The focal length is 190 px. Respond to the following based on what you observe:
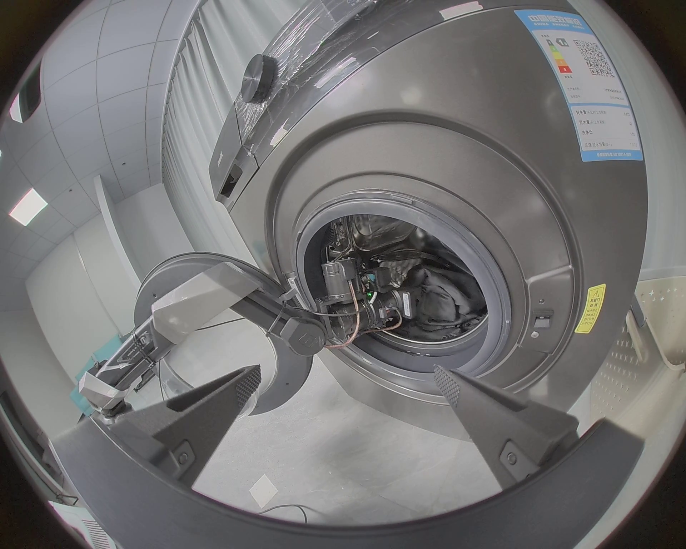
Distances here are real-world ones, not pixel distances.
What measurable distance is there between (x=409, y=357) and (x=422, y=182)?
1.035 ft

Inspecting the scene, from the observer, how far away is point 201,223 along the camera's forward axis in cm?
201.1

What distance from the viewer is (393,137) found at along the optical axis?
0.409ft

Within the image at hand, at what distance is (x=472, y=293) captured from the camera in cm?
36.3

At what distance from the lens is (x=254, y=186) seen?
0.254 metres

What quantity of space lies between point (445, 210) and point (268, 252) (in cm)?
30.8

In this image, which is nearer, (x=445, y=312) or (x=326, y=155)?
(x=326, y=155)

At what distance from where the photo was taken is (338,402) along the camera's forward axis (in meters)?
0.630

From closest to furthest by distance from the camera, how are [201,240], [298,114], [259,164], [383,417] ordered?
[298,114] → [259,164] → [383,417] → [201,240]

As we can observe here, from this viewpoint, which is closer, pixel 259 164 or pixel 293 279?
pixel 259 164

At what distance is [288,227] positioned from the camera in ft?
0.924

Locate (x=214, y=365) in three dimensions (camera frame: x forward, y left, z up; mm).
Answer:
(1240, 1050, -740)

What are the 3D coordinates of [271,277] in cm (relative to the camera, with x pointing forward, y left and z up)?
(36.4, 14.6, -0.6)

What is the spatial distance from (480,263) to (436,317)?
24.2 cm

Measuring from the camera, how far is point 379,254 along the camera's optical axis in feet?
1.862

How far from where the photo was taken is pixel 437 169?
12.2 centimetres

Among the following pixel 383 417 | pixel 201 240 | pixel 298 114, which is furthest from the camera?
pixel 201 240

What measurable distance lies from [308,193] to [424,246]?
34.7 cm

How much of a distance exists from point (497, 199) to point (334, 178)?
0.152 metres

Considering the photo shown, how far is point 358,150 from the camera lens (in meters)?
0.149

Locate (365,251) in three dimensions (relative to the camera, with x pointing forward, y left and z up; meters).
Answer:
(0.592, -0.072, 0.075)

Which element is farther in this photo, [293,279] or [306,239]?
[293,279]

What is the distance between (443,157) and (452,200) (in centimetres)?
3.4
